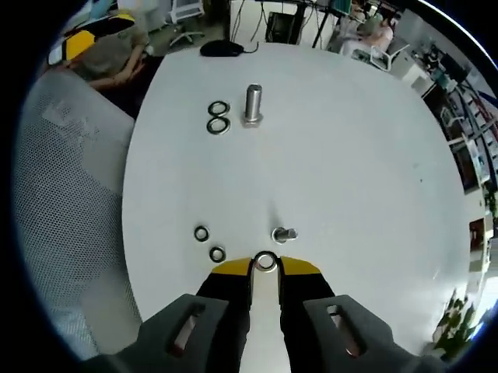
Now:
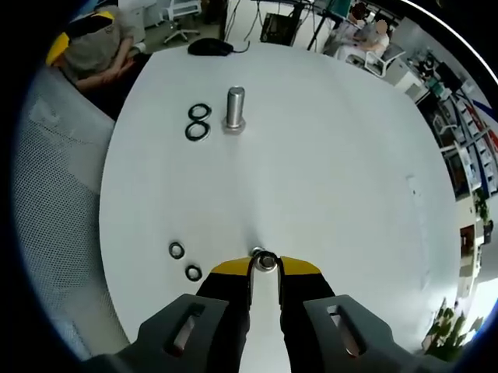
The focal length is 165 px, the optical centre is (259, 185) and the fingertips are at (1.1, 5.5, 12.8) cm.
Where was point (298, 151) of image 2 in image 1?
[312, 142]
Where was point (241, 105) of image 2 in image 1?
[259, 101]
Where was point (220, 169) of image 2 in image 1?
[241, 159]
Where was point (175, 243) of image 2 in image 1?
[200, 227]
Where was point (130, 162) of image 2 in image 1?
[153, 155]
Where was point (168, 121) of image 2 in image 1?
[187, 117]
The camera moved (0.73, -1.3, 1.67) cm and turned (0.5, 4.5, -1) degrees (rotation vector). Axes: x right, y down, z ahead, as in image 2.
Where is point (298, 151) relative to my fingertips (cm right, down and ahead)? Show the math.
In image 1: (312, 142)
Lens distortion: small
Corrected for the turn = (312, 142) rotated by (-0.5, -4.5, 1) degrees = (299, 145)
Parallax in y = 145 - 151 = -6 px, too small to triangulate
Depth by eye ≈ 22.0 cm
Right of the camera ≈ 5.3 cm
Down from the camera ≈ -4.7 cm
Offset = (right, down, depth) - fingertips = (5.3, -4.7, 22.0) - (1.1, 5.5, 12.8) = (4.2, -10.2, 9.2) cm
Between the fingers? no
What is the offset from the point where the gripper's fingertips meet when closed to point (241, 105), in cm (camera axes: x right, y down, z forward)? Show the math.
In image 1: (259, 101)
Lens distortion: small
Corrected for the turn = (259, 101) rotated by (-0.5, -4.5, 1) degrees = (247, 102)
Parallax in x = 247 - 241 = 6 px, too small to triangulate
Depth by eye ≈ 16.9 cm
Right of the camera ≈ -2.1 cm
Down from the camera ≈ -9.0 cm
Offset = (right, down, depth) - fingertips = (-2.1, -9.0, 16.9) - (1.1, 5.5, 12.8) = (-3.2, -14.5, 4.1) cm
Between the fingers? no
